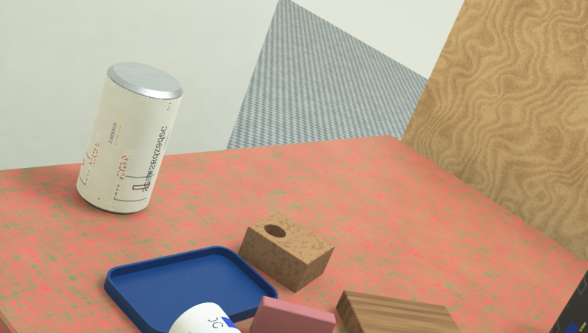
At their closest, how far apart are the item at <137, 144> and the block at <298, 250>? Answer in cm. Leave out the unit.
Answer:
9.4
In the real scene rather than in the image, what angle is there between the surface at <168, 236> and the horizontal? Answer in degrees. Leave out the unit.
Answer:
0
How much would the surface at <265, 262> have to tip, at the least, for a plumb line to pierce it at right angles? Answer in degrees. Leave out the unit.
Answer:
90
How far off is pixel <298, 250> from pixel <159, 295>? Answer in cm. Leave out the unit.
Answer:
13.4
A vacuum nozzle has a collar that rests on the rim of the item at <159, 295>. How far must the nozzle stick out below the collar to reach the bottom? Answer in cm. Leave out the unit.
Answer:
0.8
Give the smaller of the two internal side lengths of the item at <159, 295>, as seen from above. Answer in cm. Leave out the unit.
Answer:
7.5
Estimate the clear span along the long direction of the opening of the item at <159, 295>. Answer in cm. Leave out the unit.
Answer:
12.6
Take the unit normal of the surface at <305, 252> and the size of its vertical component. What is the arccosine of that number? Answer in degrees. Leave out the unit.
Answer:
0
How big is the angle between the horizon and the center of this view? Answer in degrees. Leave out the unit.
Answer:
23
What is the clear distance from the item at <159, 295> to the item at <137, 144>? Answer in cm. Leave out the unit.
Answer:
7.0
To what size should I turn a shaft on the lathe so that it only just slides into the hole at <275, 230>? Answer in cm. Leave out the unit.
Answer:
2.1
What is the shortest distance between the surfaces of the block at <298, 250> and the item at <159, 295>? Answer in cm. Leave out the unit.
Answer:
1.4
